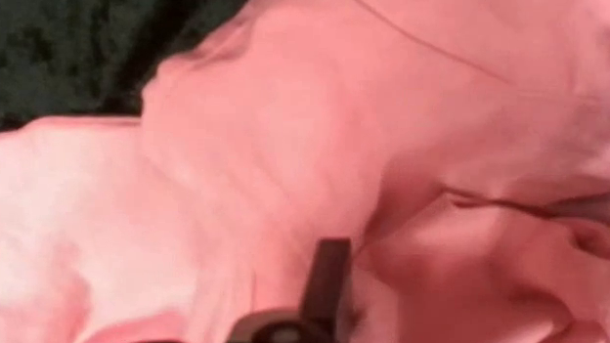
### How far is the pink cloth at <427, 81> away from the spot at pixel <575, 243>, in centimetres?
5.5 cm.

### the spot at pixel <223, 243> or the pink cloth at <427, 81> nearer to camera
The pink cloth at <427, 81>.

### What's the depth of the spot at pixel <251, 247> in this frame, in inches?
7.5 in.

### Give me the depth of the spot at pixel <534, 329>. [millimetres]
164 mm.

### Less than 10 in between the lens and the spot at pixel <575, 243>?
Yes.

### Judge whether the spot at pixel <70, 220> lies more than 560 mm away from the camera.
No.

